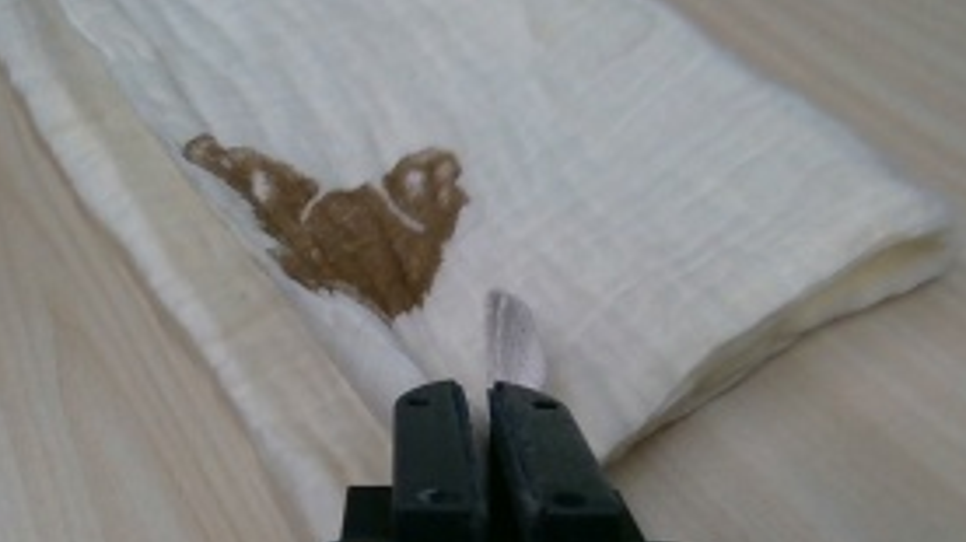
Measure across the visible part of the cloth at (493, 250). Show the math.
Real size ≈ 18.0 cm
Opposite edges: (127, 250), (946, 250)
Size in pixels = 946 - 127 = 819 px
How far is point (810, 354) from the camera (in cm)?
15.0
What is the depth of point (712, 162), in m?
0.173
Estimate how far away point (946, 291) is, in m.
0.156
